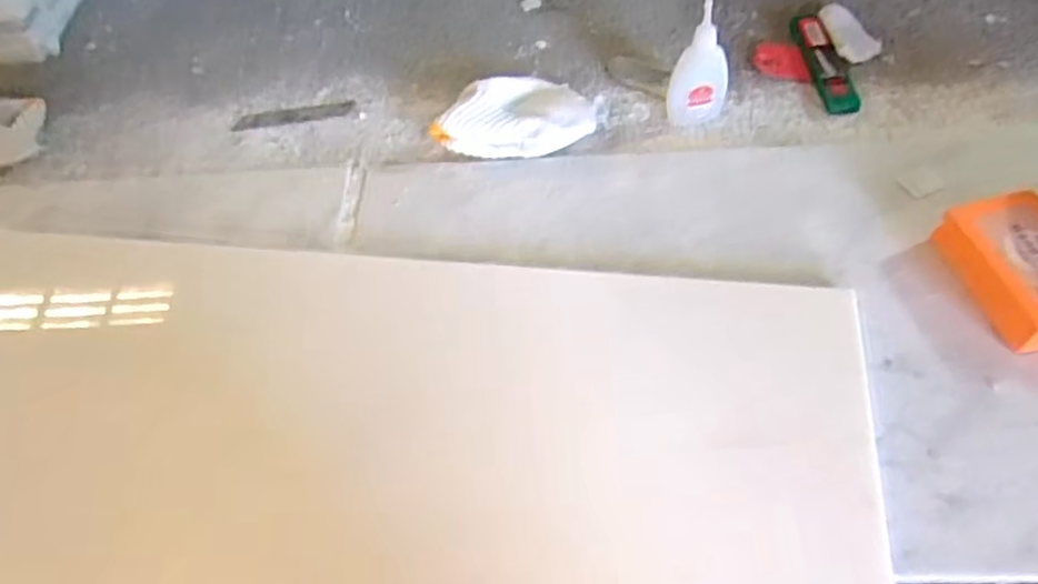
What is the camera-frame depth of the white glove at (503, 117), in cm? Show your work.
Edges: (430, 124), (597, 124)
Real span parallel to the image plane ≈ 12.9 cm
Span in the image = 597 - 430 = 167 px
Focal length ≈ 740 px
Depth = focal length * real span / span in the image = 740 * 12.9 / 167 = 57.2 cm
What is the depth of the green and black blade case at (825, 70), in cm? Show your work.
Edges: (805, 14), (848, 114)
Real span parallel to the image plane ≈ 8.9 cm
Span in the image = sqrt((848 - 805)^2 + (114 - 14)^2) = 109 px
Depth = focal length * real span / span in the image = 740 * 8.9 / 109 = 60.4 cm
